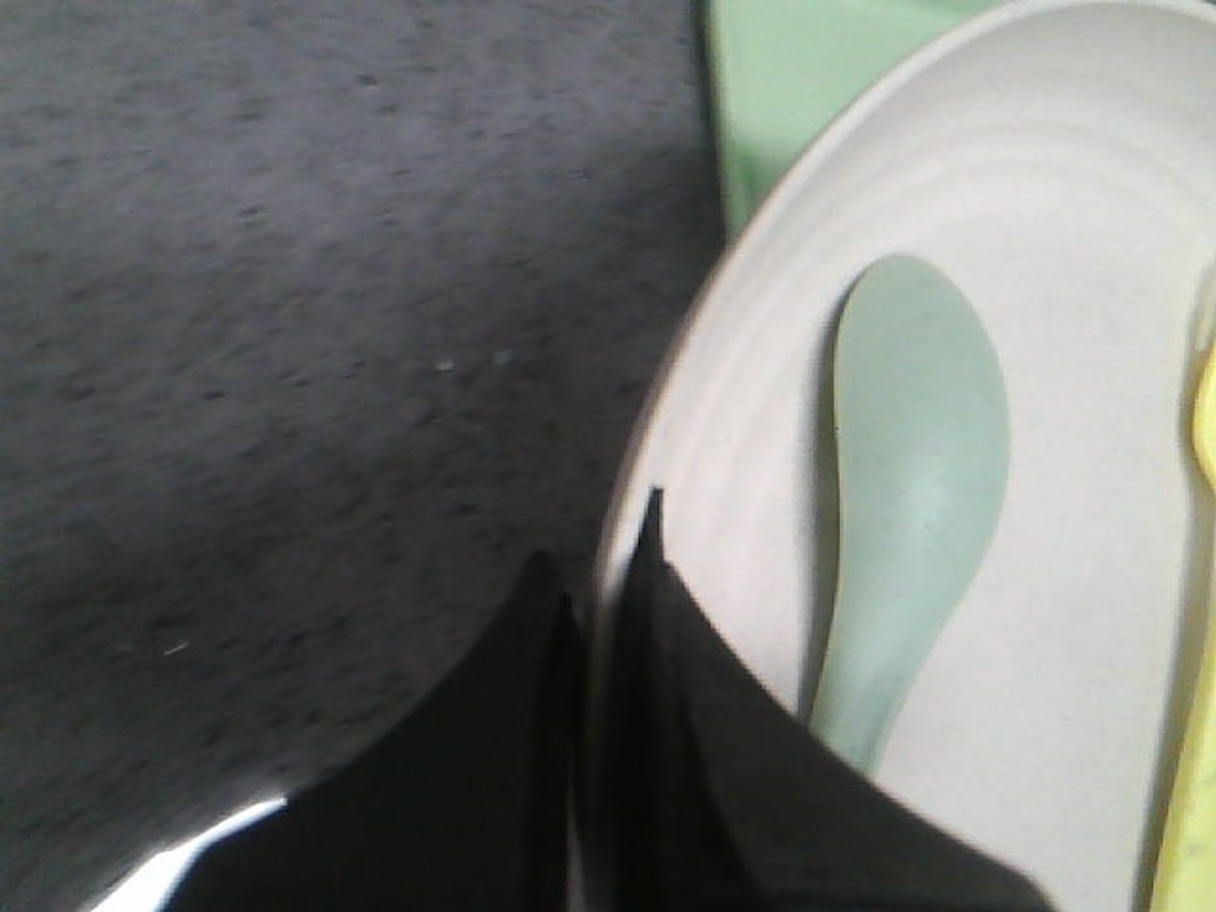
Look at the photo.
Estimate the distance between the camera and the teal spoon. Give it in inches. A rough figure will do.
The distance between the lens and the teal spoon is 7 inches.
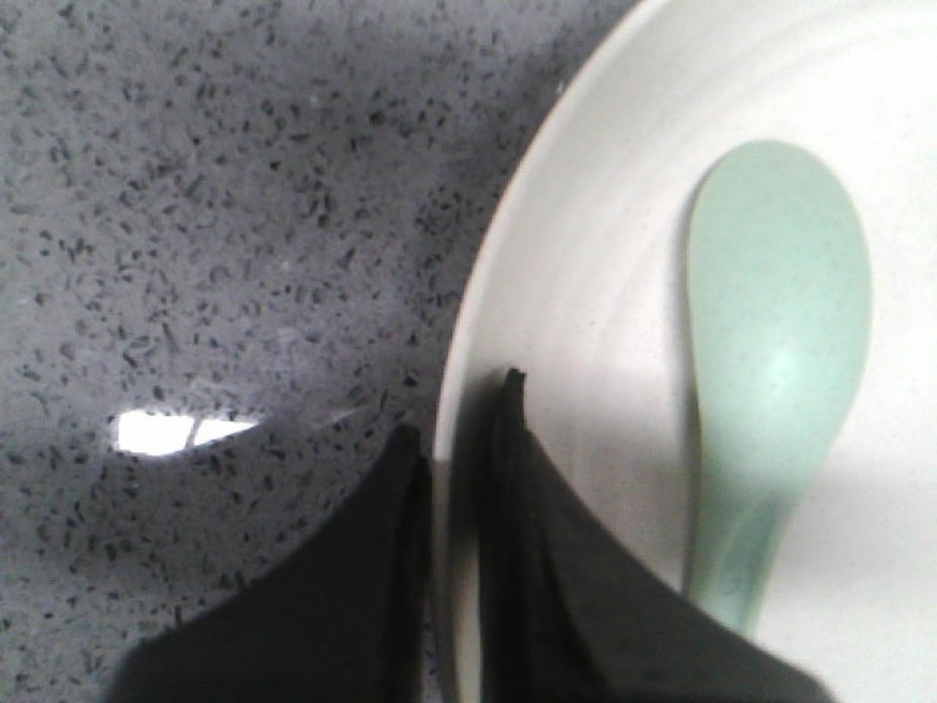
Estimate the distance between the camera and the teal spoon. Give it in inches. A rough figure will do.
The distance between the lens and the teal spoon is 6 inches.
